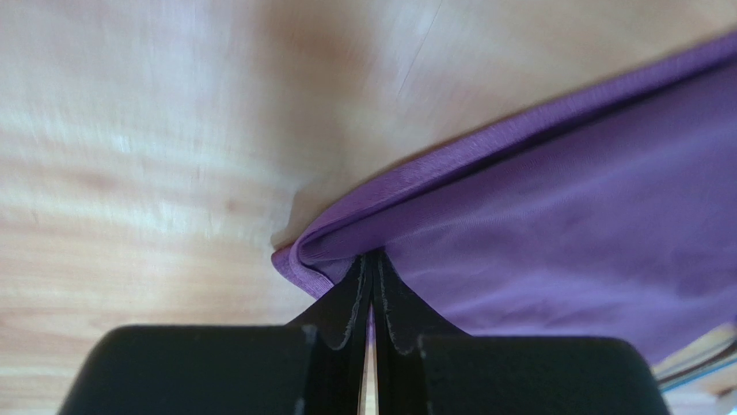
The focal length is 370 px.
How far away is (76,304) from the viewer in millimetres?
145

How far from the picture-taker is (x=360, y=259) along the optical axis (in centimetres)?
13.3

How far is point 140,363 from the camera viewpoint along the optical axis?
0.102 feet

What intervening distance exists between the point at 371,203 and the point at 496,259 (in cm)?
6.7

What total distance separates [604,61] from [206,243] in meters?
0.140

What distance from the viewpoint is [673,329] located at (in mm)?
250

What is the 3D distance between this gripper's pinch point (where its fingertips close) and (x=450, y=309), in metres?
0.062

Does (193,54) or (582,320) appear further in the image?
(582,320)

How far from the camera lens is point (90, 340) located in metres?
0.164

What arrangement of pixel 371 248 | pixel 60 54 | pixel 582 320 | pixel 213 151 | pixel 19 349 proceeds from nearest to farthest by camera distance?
pixel 60 54, pixel 213 151, pixel 371 248, pixel 19 349, pixel 582 320

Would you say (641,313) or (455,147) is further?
(641,313)

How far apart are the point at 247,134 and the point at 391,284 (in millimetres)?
59

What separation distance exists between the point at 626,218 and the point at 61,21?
19.5 centimetres

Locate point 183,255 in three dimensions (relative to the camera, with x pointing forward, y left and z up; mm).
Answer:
(136, 69, -16)

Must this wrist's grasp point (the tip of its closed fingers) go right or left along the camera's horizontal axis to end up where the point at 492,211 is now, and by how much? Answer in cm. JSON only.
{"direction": "right", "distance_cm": 4.3}

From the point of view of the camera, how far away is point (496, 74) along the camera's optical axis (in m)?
0.105

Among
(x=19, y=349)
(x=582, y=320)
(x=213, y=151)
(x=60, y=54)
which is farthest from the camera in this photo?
(x=582, y=320)

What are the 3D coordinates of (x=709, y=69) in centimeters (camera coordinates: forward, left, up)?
(11.4, -10.4, 4.4)

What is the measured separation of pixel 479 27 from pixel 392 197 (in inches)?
2.28

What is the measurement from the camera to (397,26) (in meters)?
0.092

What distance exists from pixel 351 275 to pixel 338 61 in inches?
2.38

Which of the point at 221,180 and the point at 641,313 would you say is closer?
the point at 221,180

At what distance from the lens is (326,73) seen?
0.319ft

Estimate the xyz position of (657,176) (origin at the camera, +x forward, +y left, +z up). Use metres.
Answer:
(0.139, -0.107, 0.013)

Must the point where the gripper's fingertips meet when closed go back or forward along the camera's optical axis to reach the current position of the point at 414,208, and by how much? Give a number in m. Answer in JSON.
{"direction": "back", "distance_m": 0.019}

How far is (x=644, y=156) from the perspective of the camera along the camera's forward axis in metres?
0.126

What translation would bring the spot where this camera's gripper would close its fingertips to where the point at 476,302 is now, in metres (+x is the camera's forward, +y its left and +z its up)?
(0.037, -0.052, -0.027)
